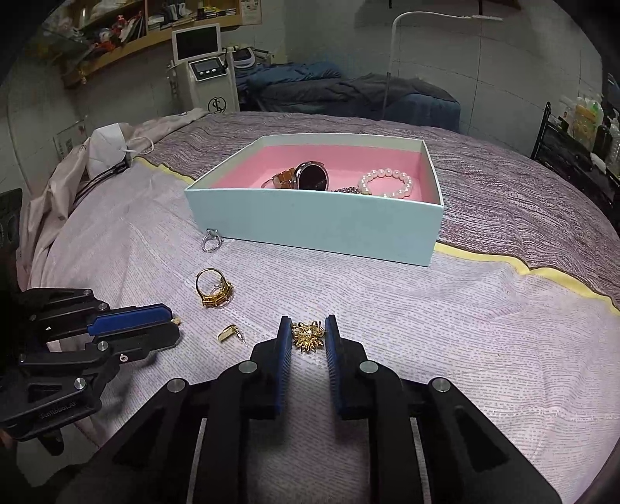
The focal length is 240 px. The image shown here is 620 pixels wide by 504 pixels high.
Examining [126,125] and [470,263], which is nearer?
[470,263]

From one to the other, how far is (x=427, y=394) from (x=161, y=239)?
242mm

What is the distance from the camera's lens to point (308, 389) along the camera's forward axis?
103mm

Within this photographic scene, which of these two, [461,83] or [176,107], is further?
[176,107]

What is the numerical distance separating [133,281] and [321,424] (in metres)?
0.178

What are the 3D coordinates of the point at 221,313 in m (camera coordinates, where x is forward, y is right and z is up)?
(0.142, -0.056, -0.033)

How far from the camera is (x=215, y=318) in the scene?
0.456 ft

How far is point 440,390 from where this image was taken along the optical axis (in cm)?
6.2

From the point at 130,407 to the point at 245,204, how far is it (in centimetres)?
16.1

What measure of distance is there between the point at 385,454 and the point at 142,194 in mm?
393

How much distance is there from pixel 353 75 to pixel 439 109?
3.746 feet

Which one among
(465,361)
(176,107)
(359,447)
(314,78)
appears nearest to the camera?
(359,447)

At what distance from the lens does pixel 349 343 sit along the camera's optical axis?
96 millimetres

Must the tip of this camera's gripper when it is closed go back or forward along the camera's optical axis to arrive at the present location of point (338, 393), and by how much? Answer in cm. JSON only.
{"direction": "back", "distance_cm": 5.8}

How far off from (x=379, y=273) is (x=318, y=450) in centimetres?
11.2

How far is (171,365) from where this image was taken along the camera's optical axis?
0.378ft

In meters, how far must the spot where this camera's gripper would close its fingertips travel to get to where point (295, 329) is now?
0.009

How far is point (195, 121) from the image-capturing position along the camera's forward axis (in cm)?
58.4

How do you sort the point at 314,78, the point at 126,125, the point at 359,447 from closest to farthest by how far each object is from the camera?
the point at 359,447
the point at 126,125
the point at 314,78

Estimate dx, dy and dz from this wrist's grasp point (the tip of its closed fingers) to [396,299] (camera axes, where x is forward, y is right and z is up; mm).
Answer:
(4, 51, 14)

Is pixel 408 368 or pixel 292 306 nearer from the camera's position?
pixel 408 368

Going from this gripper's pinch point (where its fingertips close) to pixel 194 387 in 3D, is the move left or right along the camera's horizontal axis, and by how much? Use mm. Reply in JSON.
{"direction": "left", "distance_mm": 43}

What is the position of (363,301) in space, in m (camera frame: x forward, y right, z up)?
(0.137, 0.032, -0.023)

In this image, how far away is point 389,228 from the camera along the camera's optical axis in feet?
0.460

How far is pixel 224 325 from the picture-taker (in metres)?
0.135

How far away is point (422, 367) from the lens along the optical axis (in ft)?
0.332

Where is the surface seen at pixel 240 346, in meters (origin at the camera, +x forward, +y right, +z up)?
(0.125, -0.039, -0.048)
